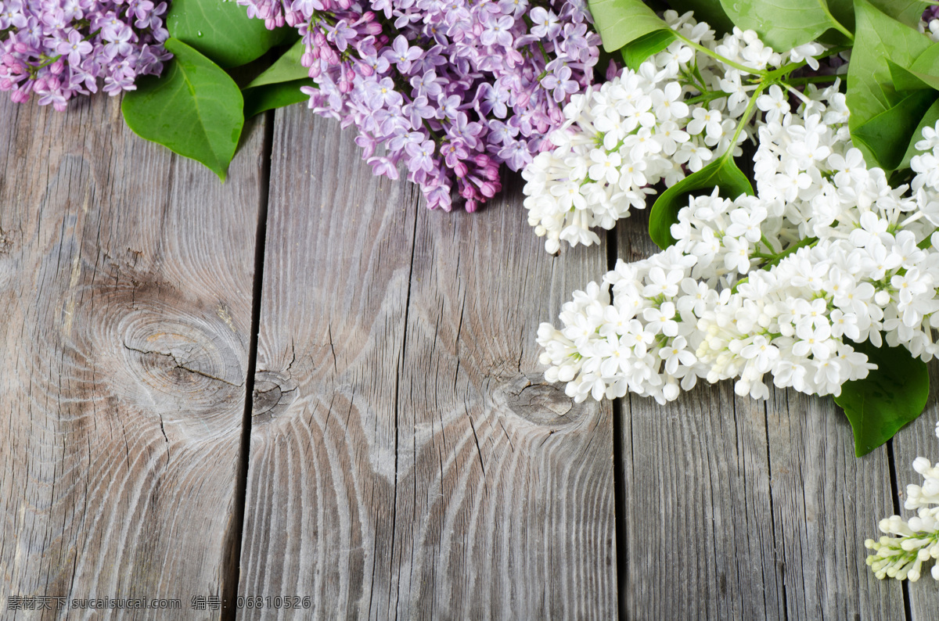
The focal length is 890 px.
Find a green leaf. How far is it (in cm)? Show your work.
Location: (188, 109)
Edge pixels: (145, 77), (234, 150)
Span in the image = √((234 − 145)² + (150 − 77)²) = 115 px
True span ≈ 4.5 cm
Distance = focal length × true span ÷ span in the image = 890 × 4.5 ÷ 115 = 34.8 cm
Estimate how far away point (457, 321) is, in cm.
33.8
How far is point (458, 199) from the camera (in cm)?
34.8
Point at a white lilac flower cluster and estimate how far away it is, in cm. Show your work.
Location: (646, 130)
Edge pixels: (530, 220), (818, 45)
Span in the image = √((818 − 530)² + (220 − 45)²) = 337 px
True span ≈ 11.3 cm
Distance = focal length × true span ÷ span in the image = 890 × 11.3 ÷ 337 = 29.8 cm
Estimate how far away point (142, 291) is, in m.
0.344
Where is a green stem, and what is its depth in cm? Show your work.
Location: (718, 56)
Edge pixels: (673, 31), (764, 75)
Span in the image = √((764 − 673)² + (75 − 31)²) = 101 px
True span ≈ 3.3 cm
Distance = focal length × true span ÷ span in the image = 890 × 3.3 ÷ 101 = 29.1 cm
